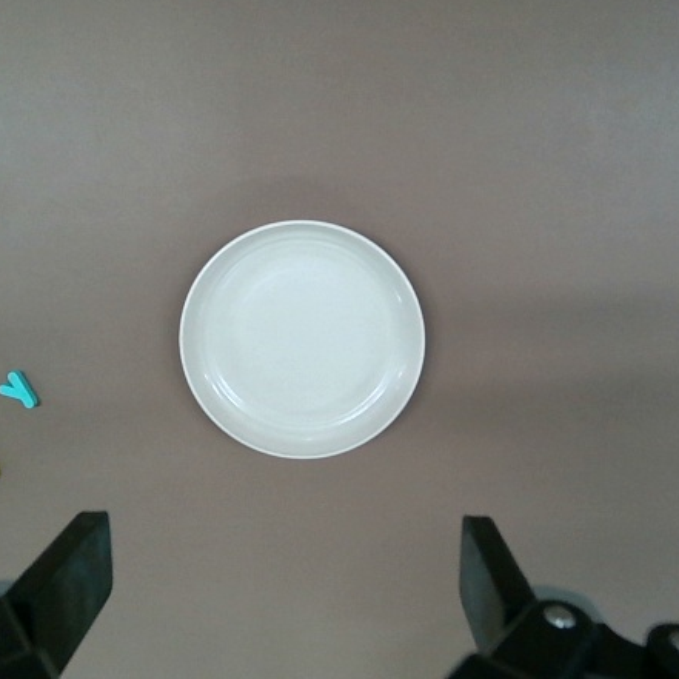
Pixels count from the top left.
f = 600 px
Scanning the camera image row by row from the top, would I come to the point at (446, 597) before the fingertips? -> no
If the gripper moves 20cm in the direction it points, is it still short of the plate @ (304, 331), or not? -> yes
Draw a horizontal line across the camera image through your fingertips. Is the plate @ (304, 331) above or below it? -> above
